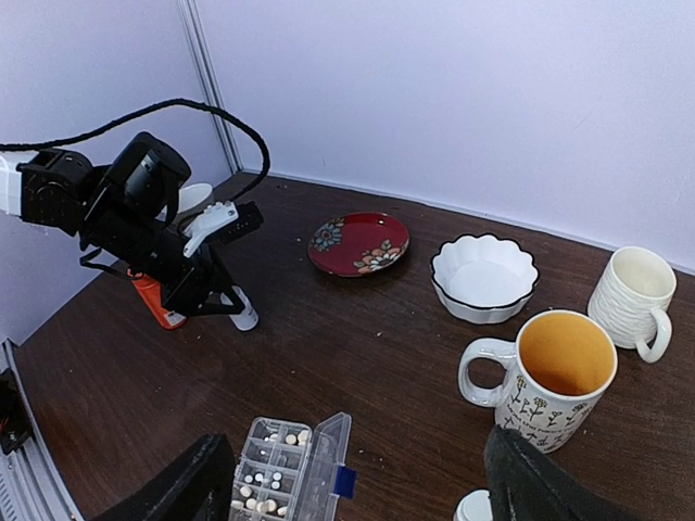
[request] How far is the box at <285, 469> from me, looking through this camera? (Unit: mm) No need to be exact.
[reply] About 313 mm.
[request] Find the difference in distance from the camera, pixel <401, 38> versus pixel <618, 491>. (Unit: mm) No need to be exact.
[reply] About 281 mm.
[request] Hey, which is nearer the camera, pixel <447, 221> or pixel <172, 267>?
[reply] Pixel <172, 267>.
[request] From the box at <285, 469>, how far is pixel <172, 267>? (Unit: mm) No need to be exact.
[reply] About 236 mm.
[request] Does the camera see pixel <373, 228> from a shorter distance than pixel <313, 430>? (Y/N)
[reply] N.
